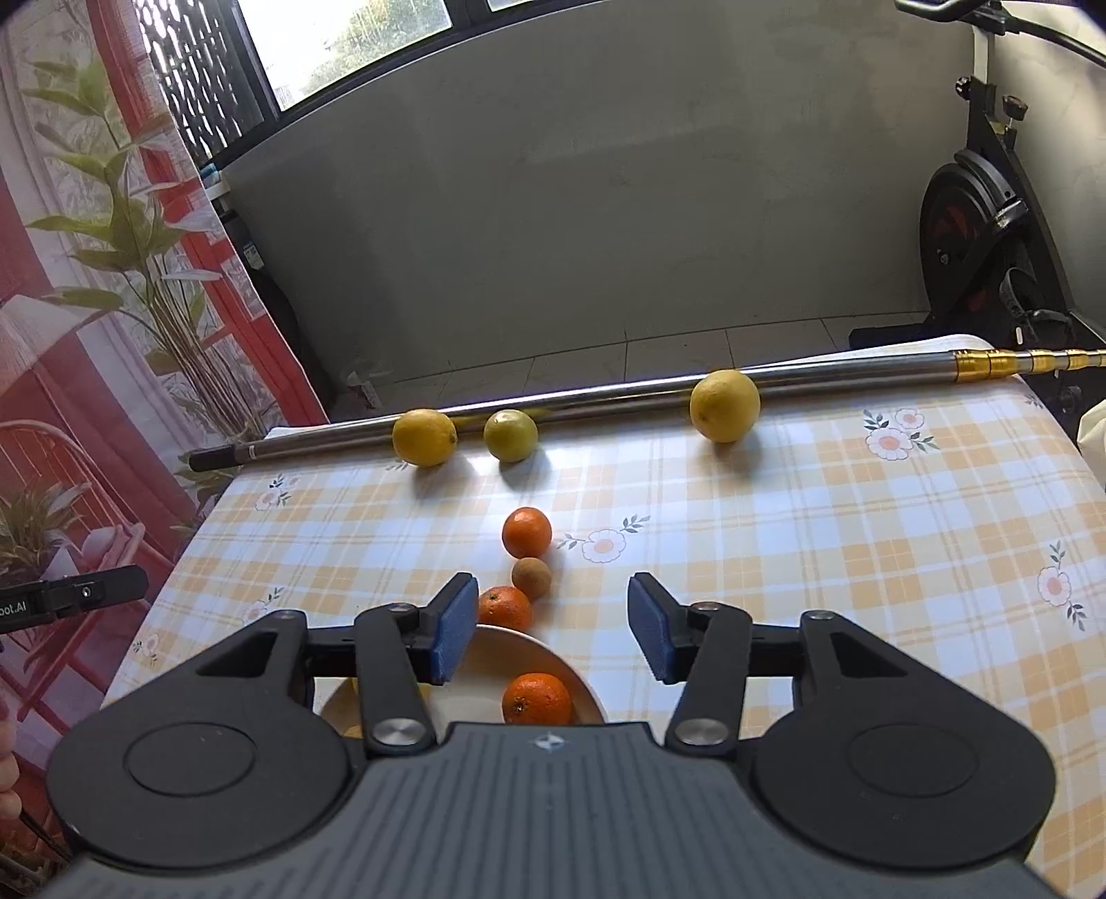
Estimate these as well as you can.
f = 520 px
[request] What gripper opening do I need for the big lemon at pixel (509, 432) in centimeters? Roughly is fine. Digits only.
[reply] 5
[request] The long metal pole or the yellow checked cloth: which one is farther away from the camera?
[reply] long metal pole
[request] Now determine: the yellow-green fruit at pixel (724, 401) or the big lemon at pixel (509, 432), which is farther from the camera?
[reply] big lemon
